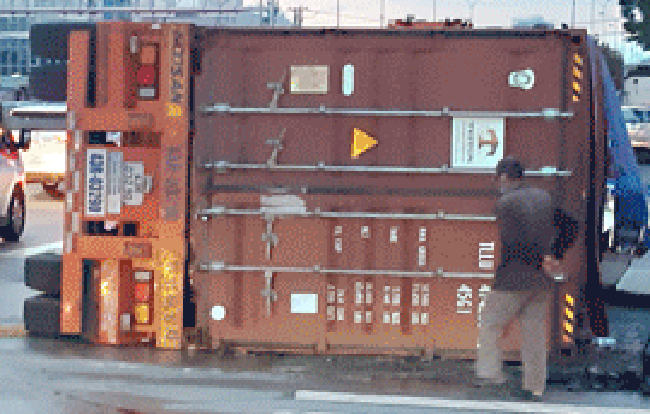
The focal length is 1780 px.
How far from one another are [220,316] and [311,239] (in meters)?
0.99

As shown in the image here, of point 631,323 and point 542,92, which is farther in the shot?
point 631,323

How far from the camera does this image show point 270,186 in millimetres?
14266

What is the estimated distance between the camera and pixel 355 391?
12911 millimetres

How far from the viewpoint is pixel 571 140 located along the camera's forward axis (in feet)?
45.8

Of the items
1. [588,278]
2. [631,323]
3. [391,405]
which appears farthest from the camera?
[631,323]

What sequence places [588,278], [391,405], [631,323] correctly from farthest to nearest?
[631,323]
[588,278]
[391,405]

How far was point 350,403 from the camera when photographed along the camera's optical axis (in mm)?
12357

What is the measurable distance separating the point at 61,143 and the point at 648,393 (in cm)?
2253

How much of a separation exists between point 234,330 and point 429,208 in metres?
1.87

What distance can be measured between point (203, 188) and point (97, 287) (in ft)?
4.08

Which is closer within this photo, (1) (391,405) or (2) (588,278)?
(1) (391,405)

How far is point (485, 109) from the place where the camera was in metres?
14.0

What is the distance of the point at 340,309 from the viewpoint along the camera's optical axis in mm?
14393

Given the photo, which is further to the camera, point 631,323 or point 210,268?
point 631,323

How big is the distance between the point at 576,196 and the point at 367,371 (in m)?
2.10

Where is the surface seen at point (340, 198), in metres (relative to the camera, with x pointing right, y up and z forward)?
(0.12, 0.07, 14.20)

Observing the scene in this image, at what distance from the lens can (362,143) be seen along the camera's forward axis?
46.5 ft

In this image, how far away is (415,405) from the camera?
485 inches

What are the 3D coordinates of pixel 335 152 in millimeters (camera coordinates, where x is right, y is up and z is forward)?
(83, 428, 14204)

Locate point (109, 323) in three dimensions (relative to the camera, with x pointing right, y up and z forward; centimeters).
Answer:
(-177, -96, 1460)

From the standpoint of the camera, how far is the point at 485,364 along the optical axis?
13.1 m

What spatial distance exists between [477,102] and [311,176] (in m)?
1.42
